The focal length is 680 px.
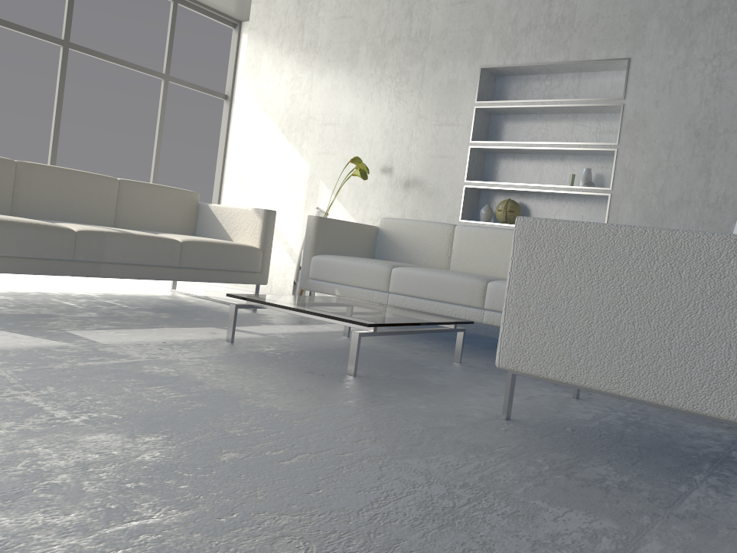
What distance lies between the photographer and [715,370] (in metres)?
1.60

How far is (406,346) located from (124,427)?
1928 millimetres

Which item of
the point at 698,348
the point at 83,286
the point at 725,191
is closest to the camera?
the point at 698,348

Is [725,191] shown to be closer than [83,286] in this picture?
Yes

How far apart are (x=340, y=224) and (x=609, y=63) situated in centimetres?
181

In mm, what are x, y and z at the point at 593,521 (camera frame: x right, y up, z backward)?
(419, -455, -1262)

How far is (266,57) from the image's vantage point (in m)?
5.43

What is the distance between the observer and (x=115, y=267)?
3.19 m

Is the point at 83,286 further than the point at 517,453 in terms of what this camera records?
Yes

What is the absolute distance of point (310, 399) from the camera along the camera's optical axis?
1940 mm

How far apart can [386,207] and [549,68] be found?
1.38m

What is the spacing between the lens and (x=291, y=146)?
5.23 meters

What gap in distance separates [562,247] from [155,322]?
1.89 meters

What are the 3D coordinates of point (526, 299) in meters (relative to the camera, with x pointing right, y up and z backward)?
(0.44, -0.06, -1.89)

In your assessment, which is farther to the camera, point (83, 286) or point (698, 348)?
point (83, 286)

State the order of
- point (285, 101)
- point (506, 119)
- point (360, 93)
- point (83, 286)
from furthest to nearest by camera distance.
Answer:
point (285, 101), point (360, 93), point (506, 119), point (83, 286)

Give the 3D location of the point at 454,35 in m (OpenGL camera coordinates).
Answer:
(0.56, 1.57, -4.40)

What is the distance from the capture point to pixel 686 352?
1.64m

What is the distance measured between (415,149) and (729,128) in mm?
1892

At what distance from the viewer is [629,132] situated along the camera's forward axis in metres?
3.71

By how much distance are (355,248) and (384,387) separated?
2.09 meters

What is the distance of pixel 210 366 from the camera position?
222 centimetres

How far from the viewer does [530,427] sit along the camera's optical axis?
1936 mm
